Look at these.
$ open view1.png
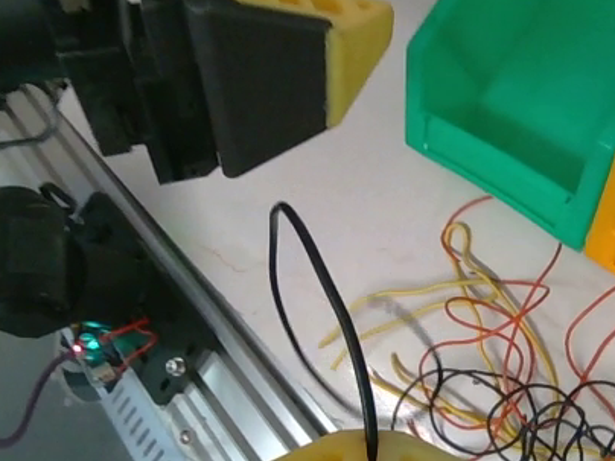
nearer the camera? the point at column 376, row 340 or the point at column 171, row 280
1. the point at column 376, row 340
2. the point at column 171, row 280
1
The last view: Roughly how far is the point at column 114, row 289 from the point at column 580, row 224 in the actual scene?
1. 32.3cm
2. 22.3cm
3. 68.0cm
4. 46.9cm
1
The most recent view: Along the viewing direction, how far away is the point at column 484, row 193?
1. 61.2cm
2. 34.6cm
2
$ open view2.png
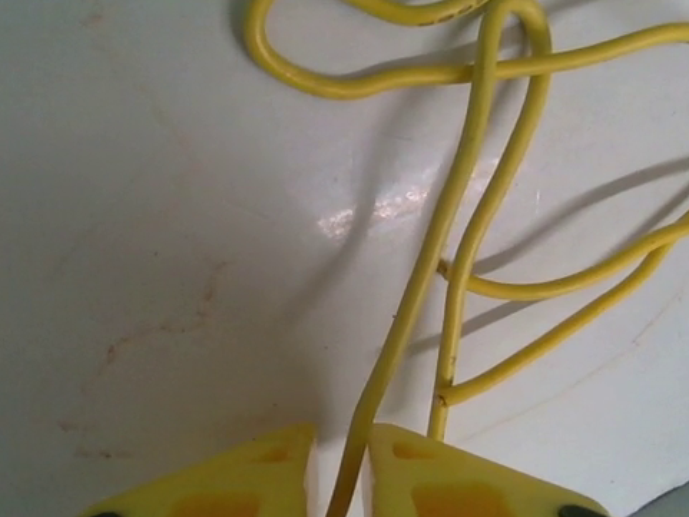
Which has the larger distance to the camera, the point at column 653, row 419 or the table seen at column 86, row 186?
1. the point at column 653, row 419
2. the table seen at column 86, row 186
1
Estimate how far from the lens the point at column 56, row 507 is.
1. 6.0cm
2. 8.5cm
2
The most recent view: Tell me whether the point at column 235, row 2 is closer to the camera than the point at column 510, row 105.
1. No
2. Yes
2
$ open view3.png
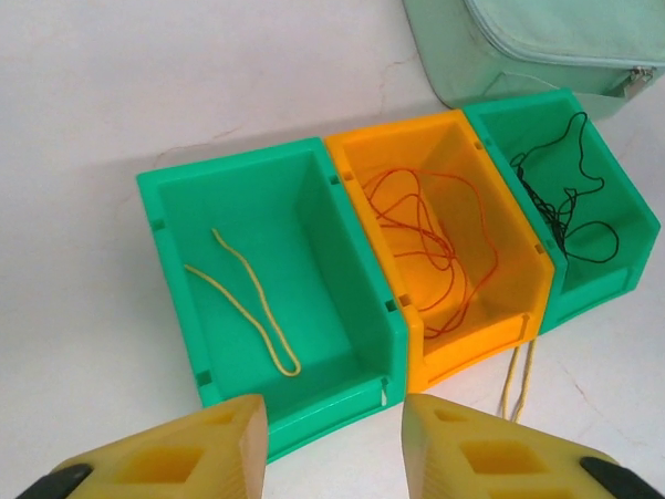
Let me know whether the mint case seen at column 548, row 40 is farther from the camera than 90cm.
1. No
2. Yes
1
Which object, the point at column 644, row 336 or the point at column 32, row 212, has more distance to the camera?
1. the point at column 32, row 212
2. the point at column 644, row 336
2
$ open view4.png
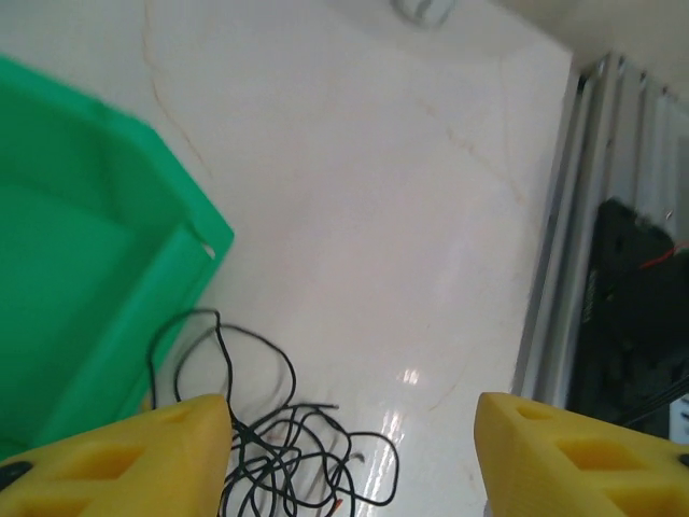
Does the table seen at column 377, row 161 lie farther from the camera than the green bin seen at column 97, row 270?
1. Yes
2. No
1
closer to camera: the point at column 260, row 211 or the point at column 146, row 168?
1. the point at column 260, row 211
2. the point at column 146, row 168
2
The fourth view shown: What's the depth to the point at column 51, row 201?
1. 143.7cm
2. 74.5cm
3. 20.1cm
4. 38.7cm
3
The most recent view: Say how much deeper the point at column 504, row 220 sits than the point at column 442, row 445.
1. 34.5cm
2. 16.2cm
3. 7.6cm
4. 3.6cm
3
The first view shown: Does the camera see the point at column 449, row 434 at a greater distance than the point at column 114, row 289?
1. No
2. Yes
1
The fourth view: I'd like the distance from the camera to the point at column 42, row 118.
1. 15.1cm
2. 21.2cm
1
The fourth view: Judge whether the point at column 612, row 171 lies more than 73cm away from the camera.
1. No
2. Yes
1
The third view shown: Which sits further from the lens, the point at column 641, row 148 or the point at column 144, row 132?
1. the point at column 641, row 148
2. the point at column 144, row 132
1
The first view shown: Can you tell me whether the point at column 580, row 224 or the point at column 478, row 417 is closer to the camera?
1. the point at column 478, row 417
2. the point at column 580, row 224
2
